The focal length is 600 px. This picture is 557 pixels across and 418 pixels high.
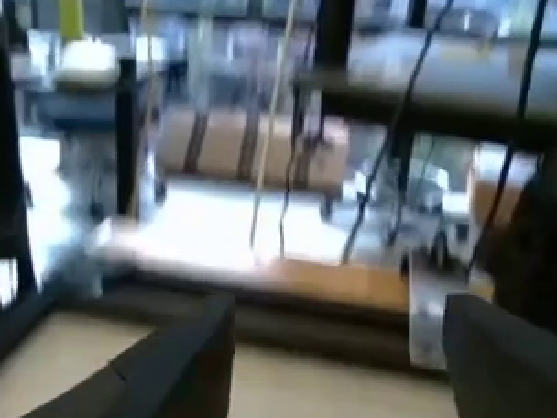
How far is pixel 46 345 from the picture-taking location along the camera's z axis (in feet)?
1.490

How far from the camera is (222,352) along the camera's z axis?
92mm

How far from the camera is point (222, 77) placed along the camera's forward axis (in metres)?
2.851

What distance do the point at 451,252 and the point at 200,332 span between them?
0.547m

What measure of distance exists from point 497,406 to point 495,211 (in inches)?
14.31

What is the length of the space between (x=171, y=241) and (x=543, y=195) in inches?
14.76

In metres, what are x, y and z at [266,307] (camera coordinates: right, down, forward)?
(-0.011, 0.088, 0.528)

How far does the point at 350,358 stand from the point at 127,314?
18.8 centimetres

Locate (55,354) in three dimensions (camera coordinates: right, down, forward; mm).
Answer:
(-169, 110, 443)

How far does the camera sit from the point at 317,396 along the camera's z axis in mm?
426

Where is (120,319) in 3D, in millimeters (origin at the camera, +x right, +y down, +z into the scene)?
(-133, 93, 494)

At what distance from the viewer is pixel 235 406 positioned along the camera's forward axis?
0.408 metres

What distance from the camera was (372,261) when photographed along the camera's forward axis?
1.986ft

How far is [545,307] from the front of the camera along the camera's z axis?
1.293 feet

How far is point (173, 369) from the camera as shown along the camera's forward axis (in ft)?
0.245

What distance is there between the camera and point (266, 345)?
0.479 meters
